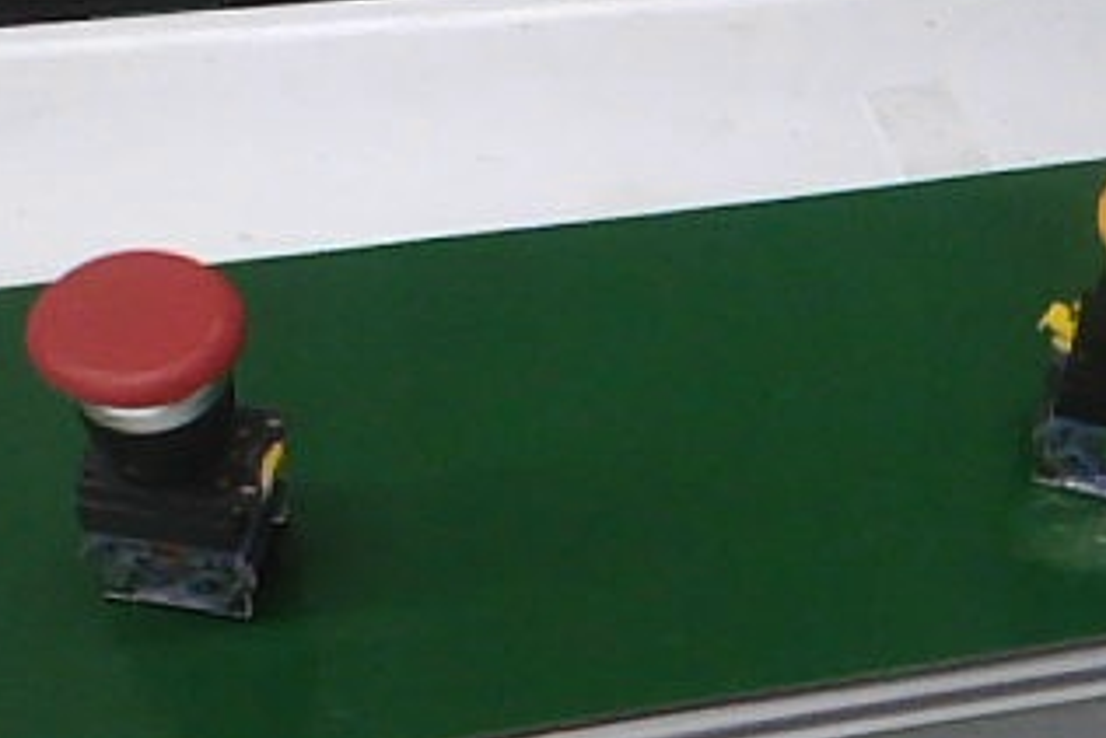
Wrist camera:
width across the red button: 3.8 cm
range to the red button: 31.4 cm
